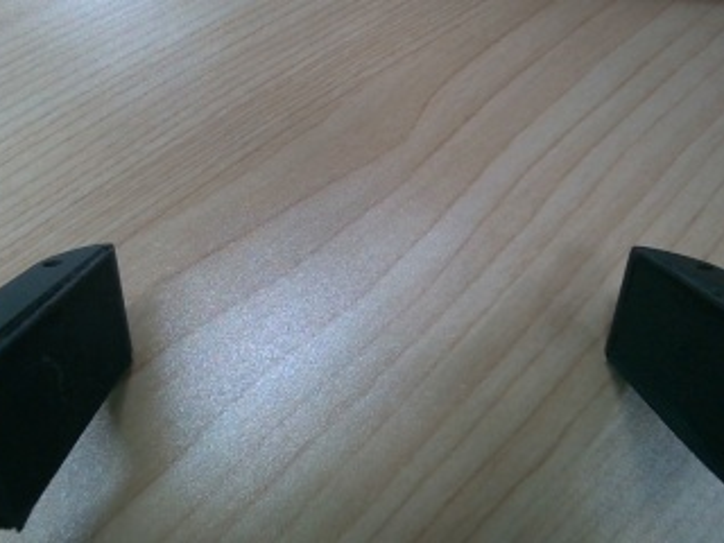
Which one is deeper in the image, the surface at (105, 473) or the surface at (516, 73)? the surface at (516, 73)
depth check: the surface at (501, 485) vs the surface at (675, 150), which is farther the surface at (675, 150)
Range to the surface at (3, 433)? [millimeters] 57mm
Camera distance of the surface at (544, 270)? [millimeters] 110mm
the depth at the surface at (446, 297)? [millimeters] 106mm
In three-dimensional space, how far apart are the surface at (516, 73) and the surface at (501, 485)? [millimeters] 101mm
